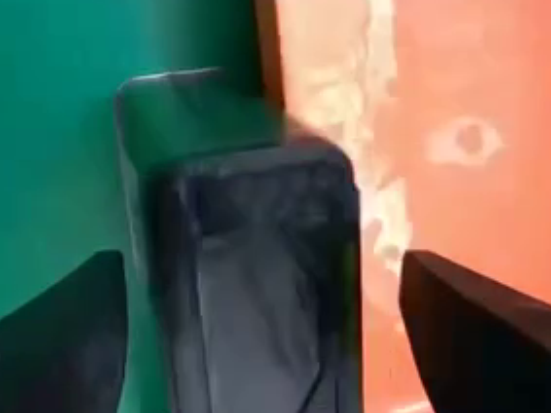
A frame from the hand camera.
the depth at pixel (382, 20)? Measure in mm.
165 mm
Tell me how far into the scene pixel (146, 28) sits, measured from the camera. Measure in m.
0.152 m
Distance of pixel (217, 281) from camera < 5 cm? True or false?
false
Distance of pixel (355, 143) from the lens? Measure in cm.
17.3 cm
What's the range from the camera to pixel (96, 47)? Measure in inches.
5.9 in
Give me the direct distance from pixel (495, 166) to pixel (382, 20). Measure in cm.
5.5 cm
